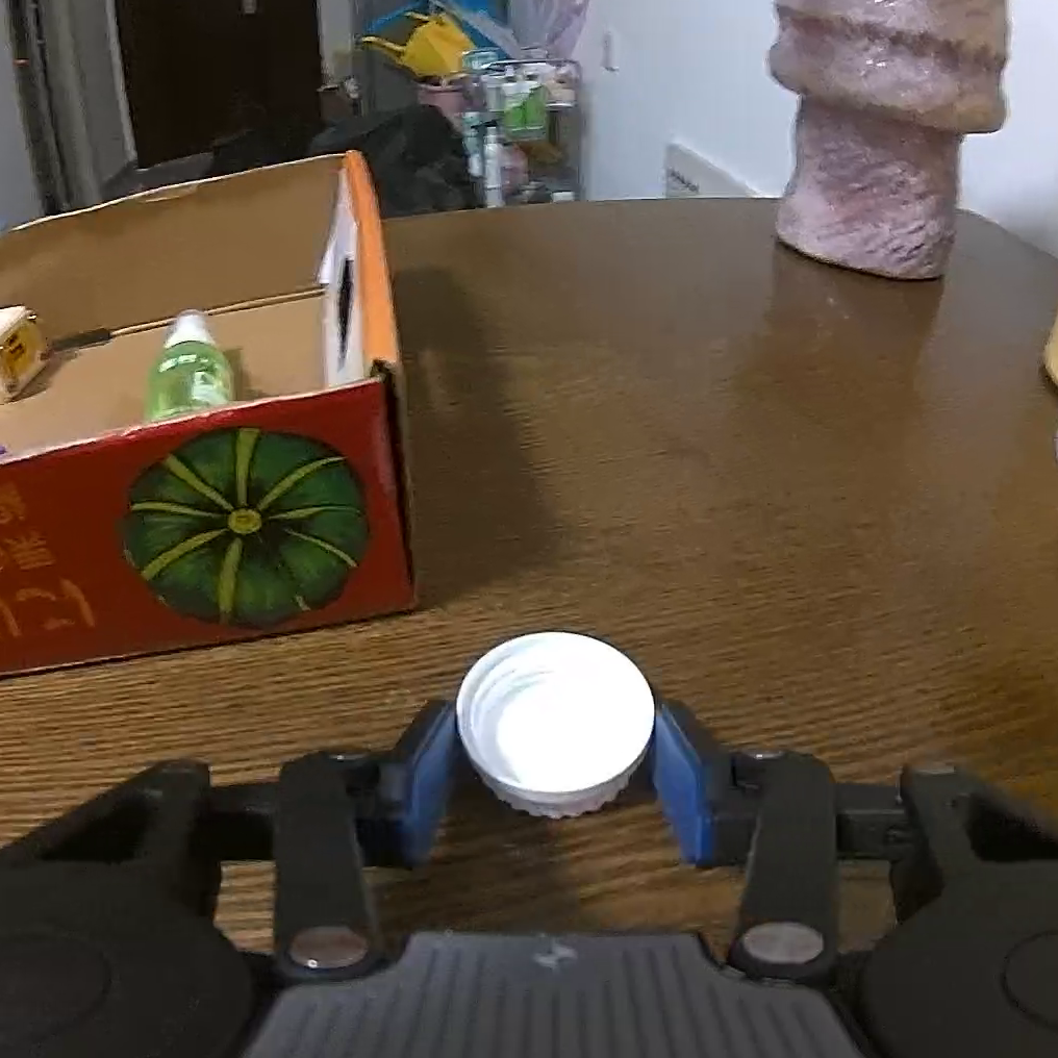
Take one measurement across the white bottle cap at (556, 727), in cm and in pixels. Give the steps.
Real span ~ 3.9 cm
Endpoints: (556, 631), (556, 819)
Span in pixels = 819 - 631 = 188 px
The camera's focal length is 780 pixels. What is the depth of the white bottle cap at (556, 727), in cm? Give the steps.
Depth = focal length * real span / span in pixels = 780 * 3.9 / 188 = 16.2 cm
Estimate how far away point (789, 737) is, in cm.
17.3
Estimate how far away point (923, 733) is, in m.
0.17
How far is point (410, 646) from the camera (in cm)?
19.4
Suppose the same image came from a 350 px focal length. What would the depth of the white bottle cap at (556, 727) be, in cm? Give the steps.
Depth = focal length * real span / span in pixels = 350 * 3.9 / 188 = 7.3 cm
